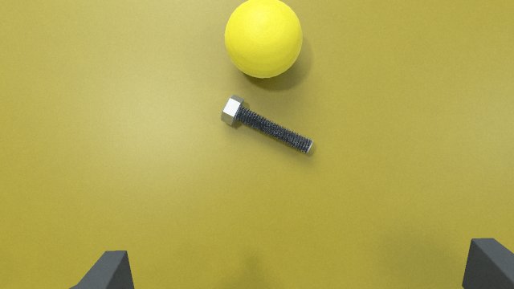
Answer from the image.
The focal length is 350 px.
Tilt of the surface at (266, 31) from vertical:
78 deg
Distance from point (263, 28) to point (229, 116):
54 mm
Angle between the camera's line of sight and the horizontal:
85 deg
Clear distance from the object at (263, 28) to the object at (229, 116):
15 mm
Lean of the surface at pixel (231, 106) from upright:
89 deg
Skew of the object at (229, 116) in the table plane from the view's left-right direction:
26 deg
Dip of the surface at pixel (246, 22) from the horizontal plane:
24 deg
